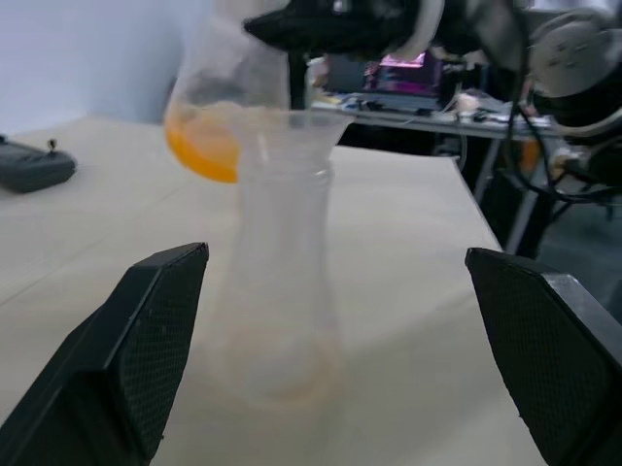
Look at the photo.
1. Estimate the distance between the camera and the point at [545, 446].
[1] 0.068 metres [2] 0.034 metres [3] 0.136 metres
[1] 0.068 metres
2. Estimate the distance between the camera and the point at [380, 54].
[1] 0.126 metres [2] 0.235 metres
[2] 0.235 metres
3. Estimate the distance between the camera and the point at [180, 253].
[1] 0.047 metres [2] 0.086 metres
[2] 0.086 metres
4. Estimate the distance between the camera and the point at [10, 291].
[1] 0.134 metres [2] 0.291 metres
[2] 0.291 metres
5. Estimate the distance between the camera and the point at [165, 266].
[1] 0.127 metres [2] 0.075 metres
[2] 0.075 metres
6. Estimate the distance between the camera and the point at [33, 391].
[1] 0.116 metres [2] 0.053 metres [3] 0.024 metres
[2] 0.053 metres
